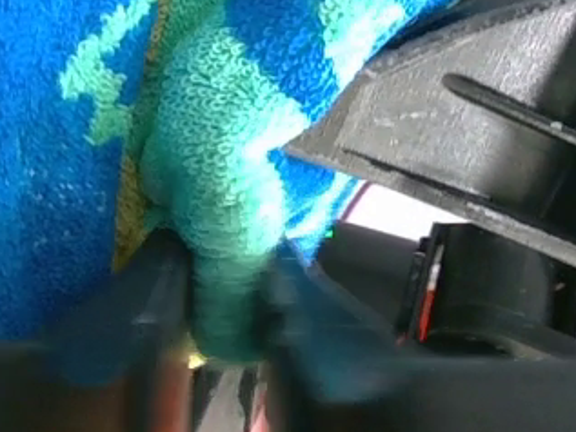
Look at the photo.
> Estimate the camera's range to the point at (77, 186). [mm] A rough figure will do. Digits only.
120
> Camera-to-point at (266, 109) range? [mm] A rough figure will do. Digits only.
111
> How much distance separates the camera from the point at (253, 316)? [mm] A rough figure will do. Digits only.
124
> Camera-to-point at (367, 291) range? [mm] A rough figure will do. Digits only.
399
